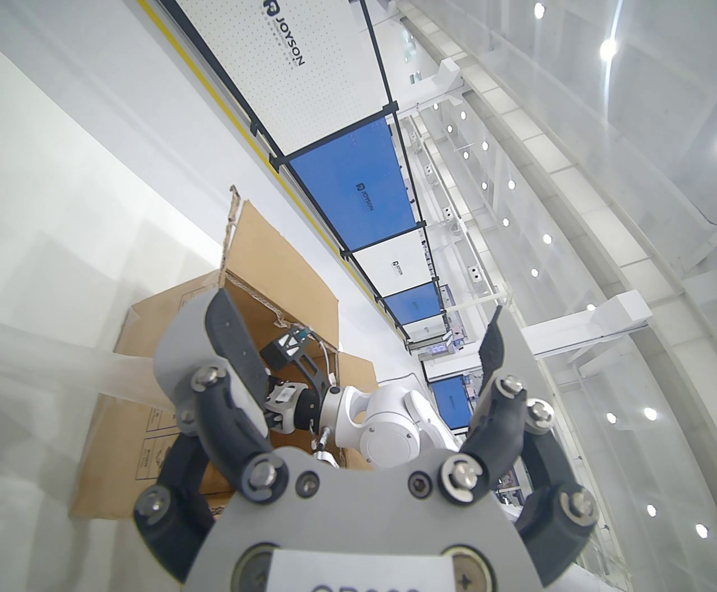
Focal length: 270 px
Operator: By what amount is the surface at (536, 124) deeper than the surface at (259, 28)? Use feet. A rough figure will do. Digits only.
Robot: 19
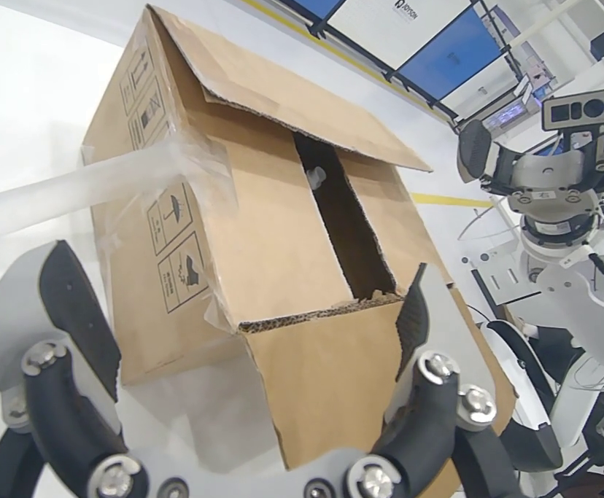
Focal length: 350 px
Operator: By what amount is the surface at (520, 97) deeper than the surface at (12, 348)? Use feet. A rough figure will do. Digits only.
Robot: 18
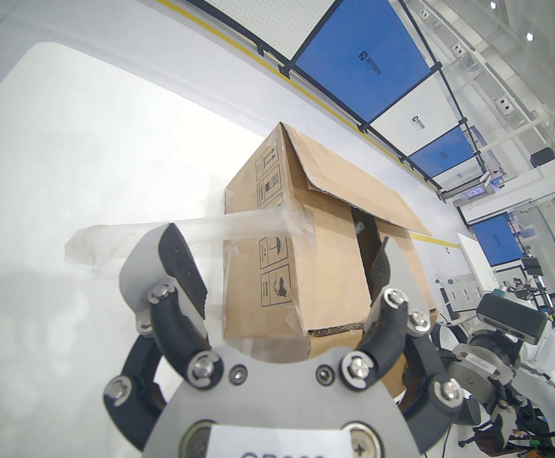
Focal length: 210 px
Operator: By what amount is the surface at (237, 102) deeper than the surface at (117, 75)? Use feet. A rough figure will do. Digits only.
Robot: 4
